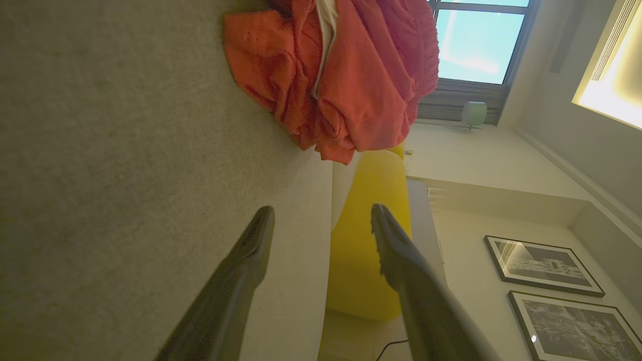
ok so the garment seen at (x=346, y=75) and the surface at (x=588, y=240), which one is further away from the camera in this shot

surface at (x=588, y=240)

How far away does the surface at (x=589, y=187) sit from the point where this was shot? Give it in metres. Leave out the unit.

1.99

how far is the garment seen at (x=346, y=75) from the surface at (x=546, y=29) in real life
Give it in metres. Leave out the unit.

4.23

